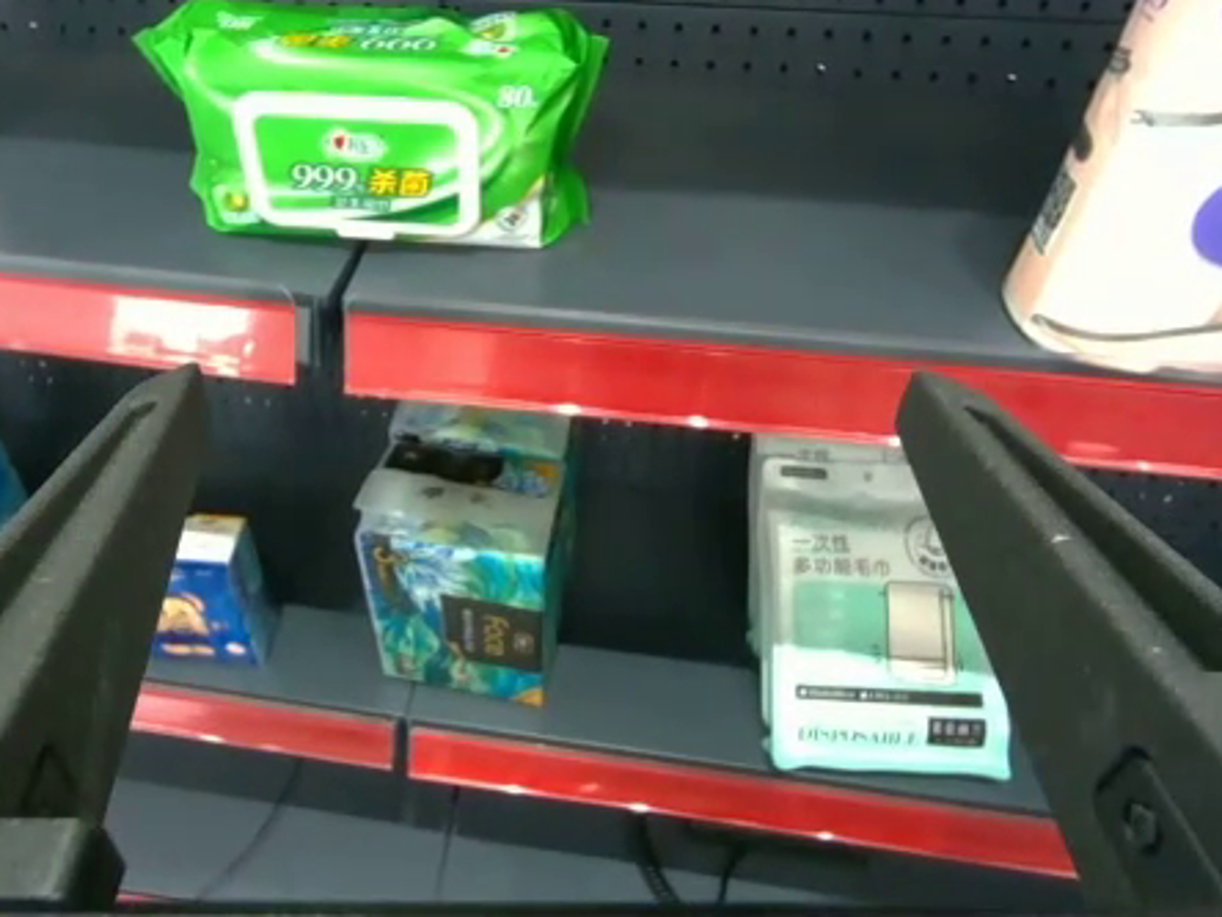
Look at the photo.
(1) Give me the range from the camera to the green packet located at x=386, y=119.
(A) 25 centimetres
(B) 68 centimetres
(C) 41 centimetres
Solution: (C) 41 centimetres
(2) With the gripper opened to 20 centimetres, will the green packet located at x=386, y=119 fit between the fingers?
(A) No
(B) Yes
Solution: (B) Yes
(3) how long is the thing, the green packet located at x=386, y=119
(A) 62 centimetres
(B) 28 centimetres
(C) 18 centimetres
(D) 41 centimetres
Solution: (C) 18 centimetres
